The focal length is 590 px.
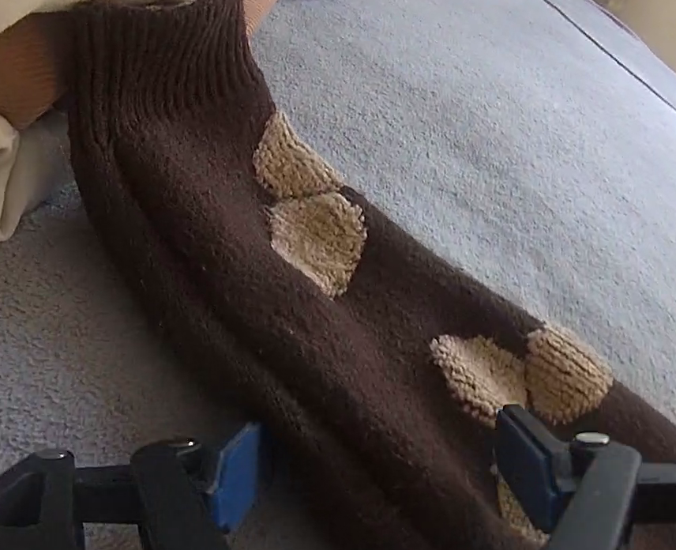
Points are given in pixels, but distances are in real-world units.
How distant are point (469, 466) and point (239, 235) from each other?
10.0 cm

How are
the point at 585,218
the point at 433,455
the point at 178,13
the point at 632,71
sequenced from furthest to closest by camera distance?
the point at 632,71, the point at 585,218, the point at 178,13, the point at 433,455

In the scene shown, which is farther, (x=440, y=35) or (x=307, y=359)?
(x=440, y=35)

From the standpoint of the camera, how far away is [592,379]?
19.9 centimetres

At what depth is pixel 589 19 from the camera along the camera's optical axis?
1049 millimetres

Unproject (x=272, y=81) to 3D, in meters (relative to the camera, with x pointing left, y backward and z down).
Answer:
(0.038, -0.318, -0.109)

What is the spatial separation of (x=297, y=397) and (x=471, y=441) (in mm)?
56

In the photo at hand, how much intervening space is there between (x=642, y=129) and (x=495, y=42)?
0.218 metres

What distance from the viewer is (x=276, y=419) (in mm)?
157

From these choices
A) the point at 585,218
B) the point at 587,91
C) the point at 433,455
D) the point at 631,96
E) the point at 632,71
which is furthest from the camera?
the point at 632,71

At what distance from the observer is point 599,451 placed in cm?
9.3

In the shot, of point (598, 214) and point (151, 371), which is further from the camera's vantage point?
point (598, 214)

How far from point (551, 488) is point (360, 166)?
8.80 inches

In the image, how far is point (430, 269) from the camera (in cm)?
21.5

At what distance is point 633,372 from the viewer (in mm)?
272

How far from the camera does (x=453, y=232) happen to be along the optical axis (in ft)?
0.946

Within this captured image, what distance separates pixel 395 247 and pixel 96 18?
0.132 metres

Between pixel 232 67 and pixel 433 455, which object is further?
pixel 232 67

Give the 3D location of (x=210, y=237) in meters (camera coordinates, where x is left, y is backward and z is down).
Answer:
(0.039, -0.177, -0.011)

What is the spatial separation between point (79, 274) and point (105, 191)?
0.095ft

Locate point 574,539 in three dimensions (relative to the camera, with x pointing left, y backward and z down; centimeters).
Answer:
(-3.0, -6.7, 3.5)

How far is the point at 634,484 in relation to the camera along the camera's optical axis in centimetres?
8.3

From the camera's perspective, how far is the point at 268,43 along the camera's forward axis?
0.352 m
